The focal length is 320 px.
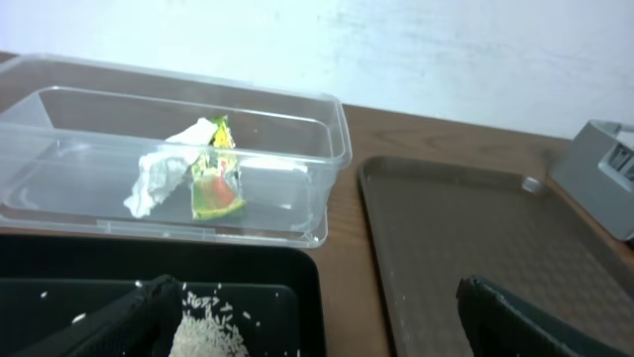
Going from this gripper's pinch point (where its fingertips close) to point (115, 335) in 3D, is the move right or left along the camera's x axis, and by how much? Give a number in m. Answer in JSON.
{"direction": "left", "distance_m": 0.041}

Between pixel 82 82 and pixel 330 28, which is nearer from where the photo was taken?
pixel 82 82

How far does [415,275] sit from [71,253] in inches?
11.62

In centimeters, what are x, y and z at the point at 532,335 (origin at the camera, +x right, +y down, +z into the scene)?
(4.3, 3.2, 6.5)

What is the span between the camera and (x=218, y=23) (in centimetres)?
52.3

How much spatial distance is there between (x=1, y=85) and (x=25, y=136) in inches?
4.23

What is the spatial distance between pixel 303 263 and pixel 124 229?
0.172 metres

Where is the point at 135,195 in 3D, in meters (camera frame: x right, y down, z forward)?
(-0.161, 0.015, 0.280)

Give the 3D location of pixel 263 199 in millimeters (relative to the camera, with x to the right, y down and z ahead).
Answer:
(-51, 19, 291)

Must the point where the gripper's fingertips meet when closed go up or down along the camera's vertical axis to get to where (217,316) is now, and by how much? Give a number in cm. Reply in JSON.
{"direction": "down", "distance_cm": 7.4}

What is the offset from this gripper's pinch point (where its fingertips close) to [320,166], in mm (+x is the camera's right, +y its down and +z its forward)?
(2, -44, 166)

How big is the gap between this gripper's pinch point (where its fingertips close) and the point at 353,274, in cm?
22.3

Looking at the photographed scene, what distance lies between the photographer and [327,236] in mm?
331

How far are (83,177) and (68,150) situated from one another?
0.097 ft

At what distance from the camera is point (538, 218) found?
43.1cm

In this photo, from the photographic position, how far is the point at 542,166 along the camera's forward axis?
55.9cm

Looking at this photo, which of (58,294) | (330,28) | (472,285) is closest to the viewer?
(472,285)

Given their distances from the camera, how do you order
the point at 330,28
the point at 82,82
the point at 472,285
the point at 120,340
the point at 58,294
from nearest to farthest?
1. the point at 120,340
2. the point at 472,285
3. the point at 58,294
4. the point at 82,82
5. the point at 330,28

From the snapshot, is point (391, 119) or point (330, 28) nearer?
point (330, 28)

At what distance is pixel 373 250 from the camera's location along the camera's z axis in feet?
1.107

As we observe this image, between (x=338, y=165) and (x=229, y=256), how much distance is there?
0.378 feet

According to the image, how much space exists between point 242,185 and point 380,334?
0.170 metres

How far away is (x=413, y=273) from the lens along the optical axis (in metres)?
0.319

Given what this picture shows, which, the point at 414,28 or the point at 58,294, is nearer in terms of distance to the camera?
the point at 58,294

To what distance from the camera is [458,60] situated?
57.6cm

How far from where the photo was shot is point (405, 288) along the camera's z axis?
303mm

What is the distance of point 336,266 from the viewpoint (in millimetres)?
312
